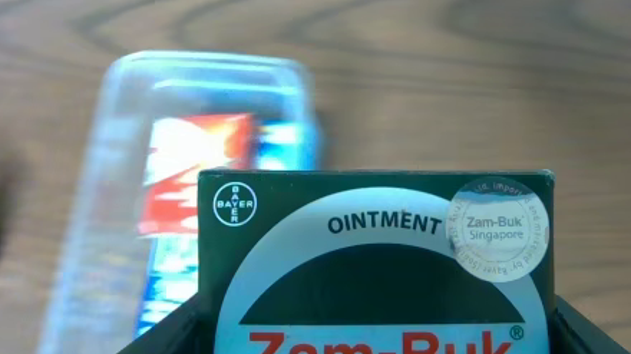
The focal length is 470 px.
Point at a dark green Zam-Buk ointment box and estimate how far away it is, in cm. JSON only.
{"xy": [377, 285], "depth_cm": 7.6}
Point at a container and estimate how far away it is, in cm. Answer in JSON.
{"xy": [198, 75], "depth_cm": 31.0}
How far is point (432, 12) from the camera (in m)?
0.396
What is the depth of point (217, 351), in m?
0.075
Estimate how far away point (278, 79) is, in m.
0.318
